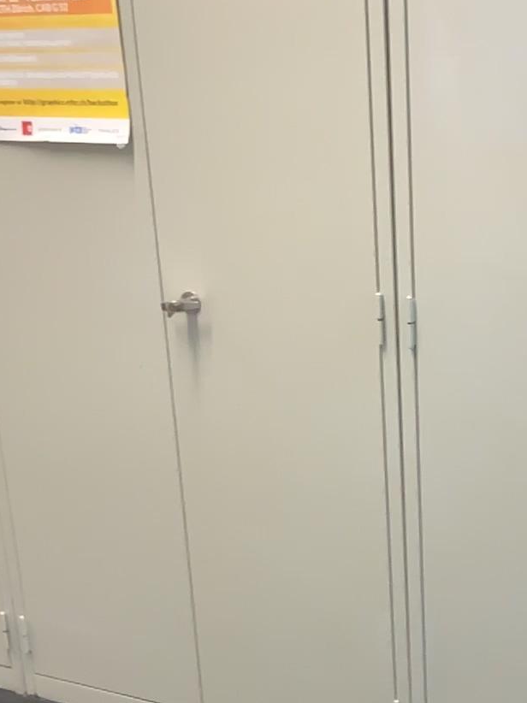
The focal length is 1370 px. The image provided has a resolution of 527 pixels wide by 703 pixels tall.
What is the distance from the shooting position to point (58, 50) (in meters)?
2.61

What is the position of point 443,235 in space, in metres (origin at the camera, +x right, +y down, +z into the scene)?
(0.30, -0.19, 2.27)

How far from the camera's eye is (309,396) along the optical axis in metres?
2.50

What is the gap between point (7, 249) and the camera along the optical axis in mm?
2810

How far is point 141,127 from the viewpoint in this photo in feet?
8.38

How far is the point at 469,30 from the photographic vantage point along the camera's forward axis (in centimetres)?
216

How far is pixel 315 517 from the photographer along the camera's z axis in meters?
2.56

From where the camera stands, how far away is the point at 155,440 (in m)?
2.73

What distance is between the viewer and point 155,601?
284 cm

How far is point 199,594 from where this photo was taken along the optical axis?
9.10ft
